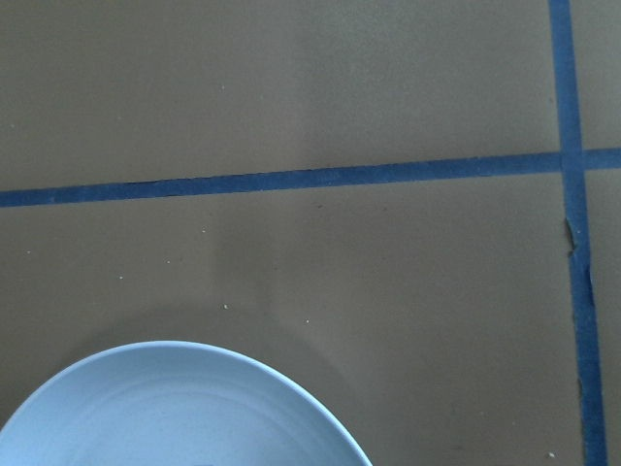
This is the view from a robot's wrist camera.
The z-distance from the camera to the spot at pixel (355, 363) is 23.1 centimeters.
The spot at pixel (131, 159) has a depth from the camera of 26.0 centimeters.
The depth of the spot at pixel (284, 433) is 22.4 centimeters.
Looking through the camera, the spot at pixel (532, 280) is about 22.1 centimeters away.
